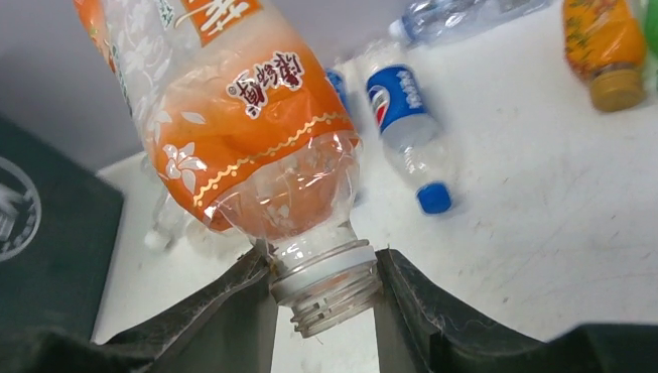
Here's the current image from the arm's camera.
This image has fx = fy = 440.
Could you tell me how far apart the spot at [456, 132] and the orange label at [233, 111] really are? [m] Answer: 0.387m.
i need the depth for the orange label at [233, 111]
[m] Answer: 0.114m.
Is it the case that the spot at [446, 103] lies farther from the camera than the spot at [569, 102]? True or false? Answer: True.
Depth estimate for the spot at [202, 28], please. [m] Answer: 0.128m.
Between the spot at [265, 289] and the spot at [80, 71], what's closest to the camera? Answer: The spot at [265, 289].
depth of the spot at [456, 132]
[m] Answer: 0.464m.
How far would I have to move to get from the spot at [80, 71] to the spot at [278, 184] in a straight line? [m] Answer: 0.619m.
How far away from the viewer does the spot at [278, 184] sit? [m] Answer: 0.112m.
